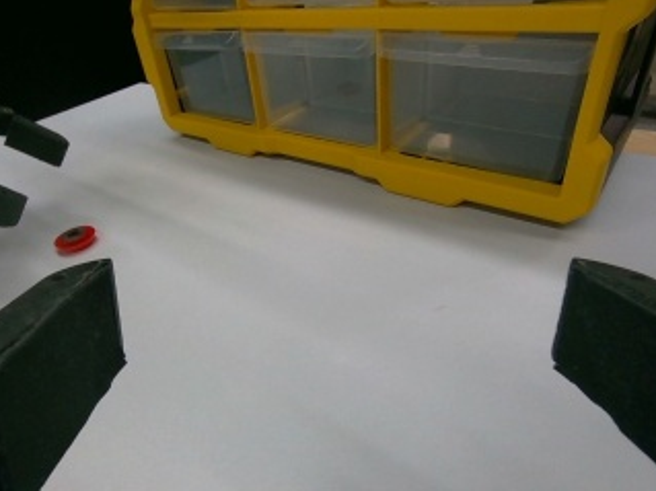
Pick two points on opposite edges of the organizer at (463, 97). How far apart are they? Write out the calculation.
Physical span ≈ 40.6 cm
Edges: (161, 110), (638, 110)
Span in the image = 638 - 161 = 477 px
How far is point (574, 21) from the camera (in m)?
0.21
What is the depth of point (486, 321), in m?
0.21
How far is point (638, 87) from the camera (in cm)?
30.7
